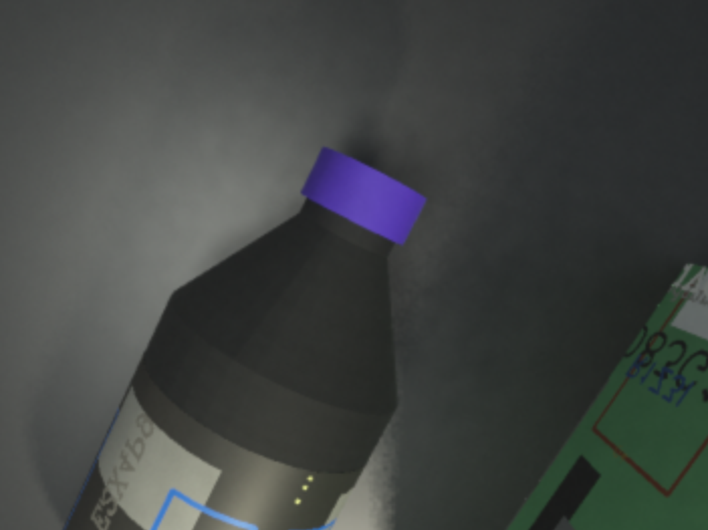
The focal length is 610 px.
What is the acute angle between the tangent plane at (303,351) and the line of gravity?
58 deg.

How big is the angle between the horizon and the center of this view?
82 deg.

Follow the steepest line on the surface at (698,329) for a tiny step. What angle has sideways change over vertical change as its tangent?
0 deg.

